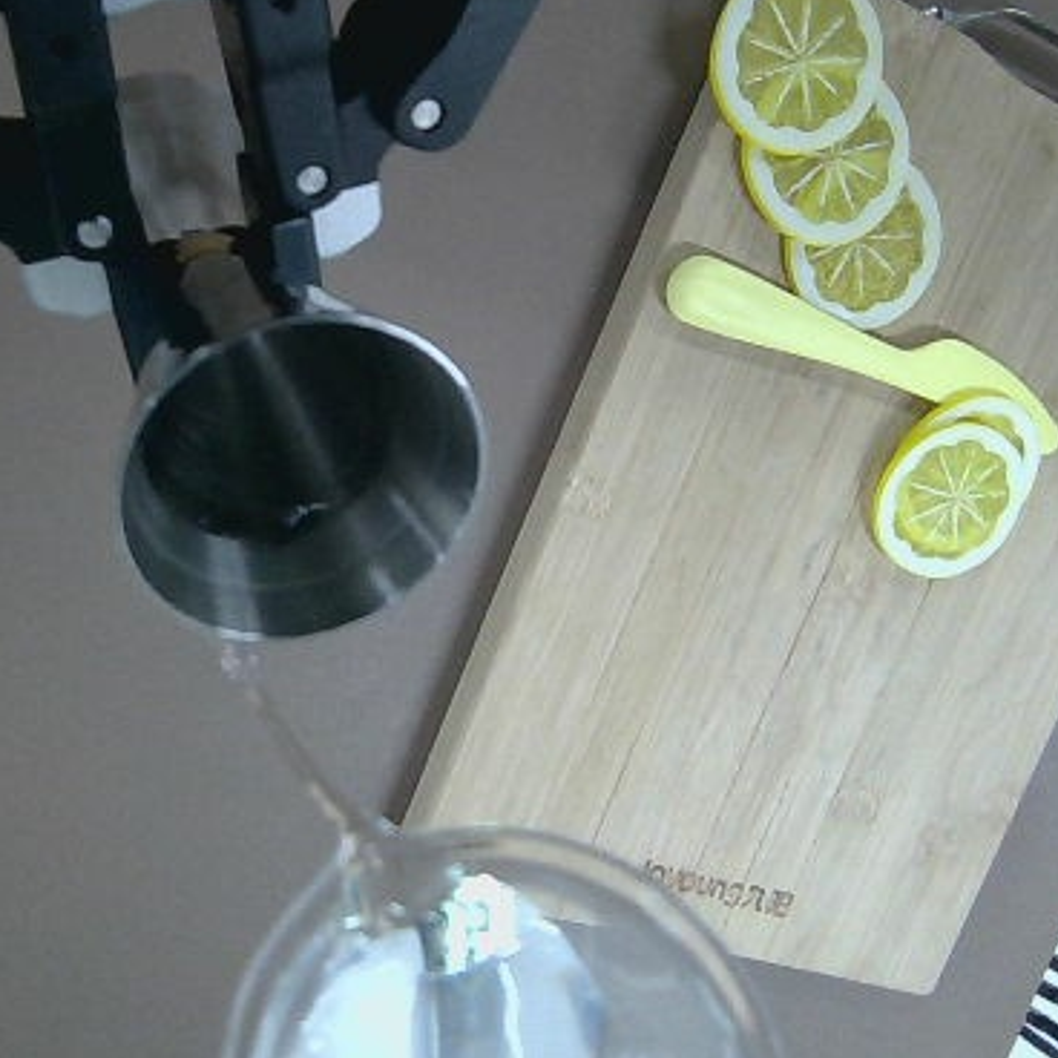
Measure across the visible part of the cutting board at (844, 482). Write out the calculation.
True size ≈ 30.0 cm
Endpoints: (661, 878), (1027, 87)
Size in the image = √((1027 - 661)² + (878 - 87)²) = 872 px
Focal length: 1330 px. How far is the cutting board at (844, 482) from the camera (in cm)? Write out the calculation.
Distance = focal length × true size / size in the image = 1330 × 30.0 / 872 = 45.8 cm
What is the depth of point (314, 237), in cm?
20.2
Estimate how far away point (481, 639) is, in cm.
44.4
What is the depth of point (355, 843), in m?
0.446
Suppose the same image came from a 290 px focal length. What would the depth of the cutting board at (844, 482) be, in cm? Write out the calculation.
Distance = focal length × true size / size in the image = 290 × 30.0 / 872 = 10.0 cm
